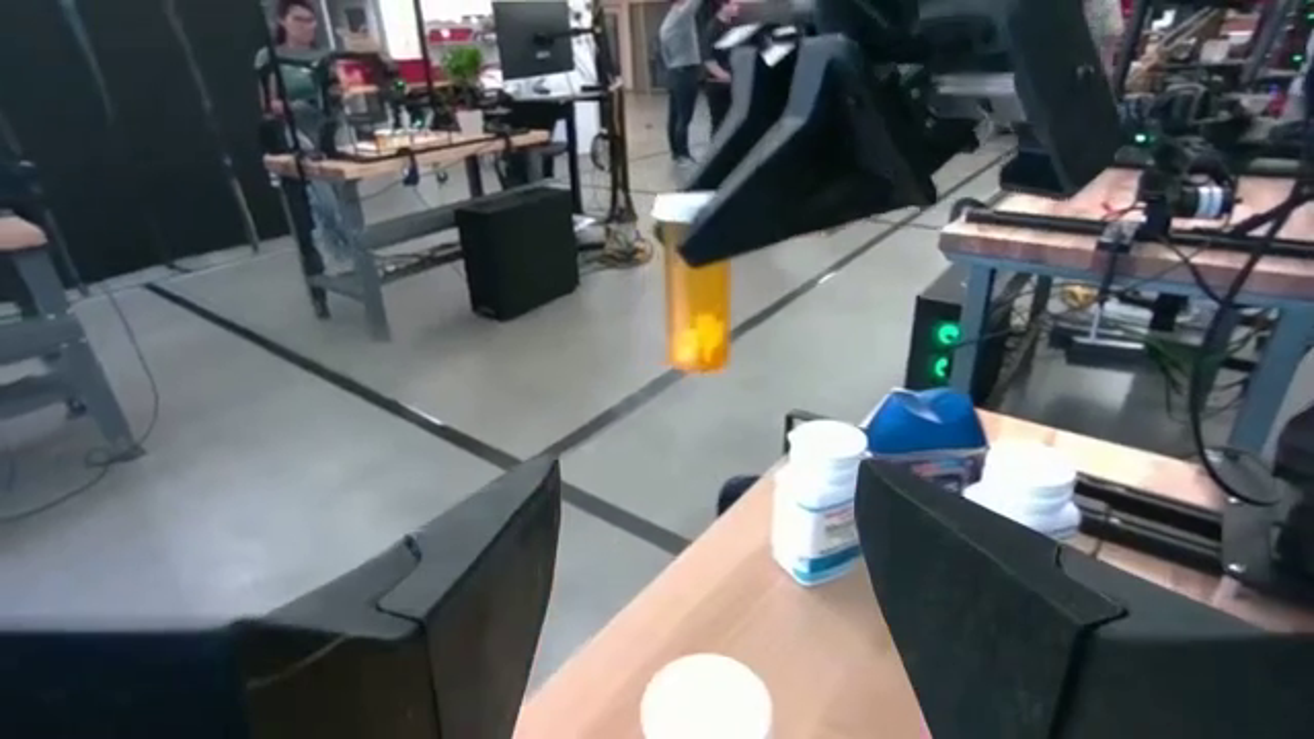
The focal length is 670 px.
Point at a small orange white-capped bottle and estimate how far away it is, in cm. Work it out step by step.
Position in the image: (699, 308)
Edge pixels: (665, 285), (730, 278)
Apparent size = √((730 - 665)² + (285 - 278)²) = 65 px
Real size ≈ 2.3 cm
Depth = focal length × real size / apparent size = 670 × 2.3 / 65 = 23.7 cm
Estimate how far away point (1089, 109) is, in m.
0.196
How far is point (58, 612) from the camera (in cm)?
169.6
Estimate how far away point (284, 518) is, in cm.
202.0
